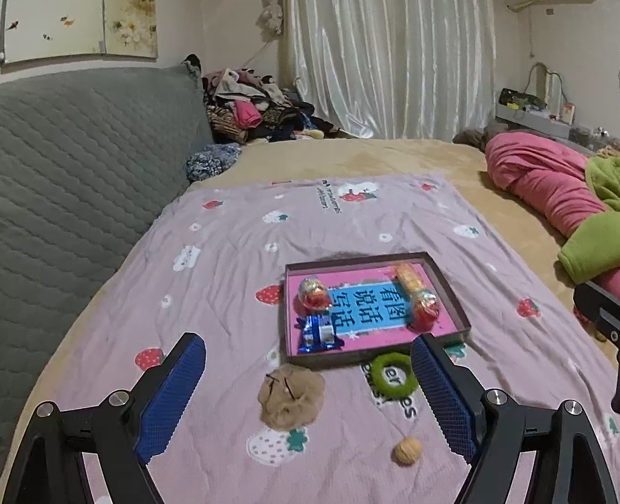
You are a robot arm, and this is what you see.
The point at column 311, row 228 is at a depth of 29.5 in.
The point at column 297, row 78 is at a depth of 88.7 in.
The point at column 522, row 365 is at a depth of 14.0 in.
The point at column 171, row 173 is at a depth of 43.1 in.
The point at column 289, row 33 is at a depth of 81.0 in.
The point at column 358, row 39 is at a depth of 82.0 in.
